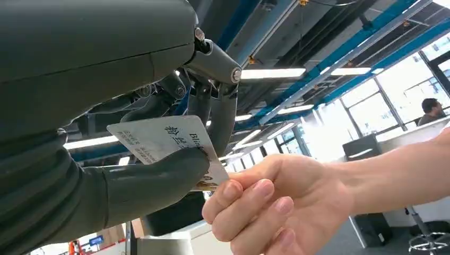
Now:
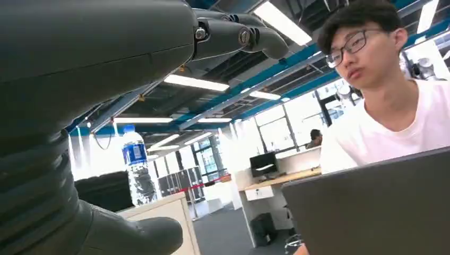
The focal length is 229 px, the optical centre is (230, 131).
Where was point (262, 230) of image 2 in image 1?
[371, 228]
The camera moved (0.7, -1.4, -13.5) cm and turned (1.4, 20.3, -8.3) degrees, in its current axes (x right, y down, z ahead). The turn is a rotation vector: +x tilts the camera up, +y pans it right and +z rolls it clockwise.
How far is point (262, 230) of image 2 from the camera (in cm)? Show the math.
Same point in image 1: (371, 228)
Lens distortion: small
Without the rotation = (371, 228) rotated by (-1.4, -20.3, 8.3) degrees = (264, 234)
Disparity in y = 234 - 230 = 4 px, too small to triangulate
Depth by eye ≈ 250.0 cm
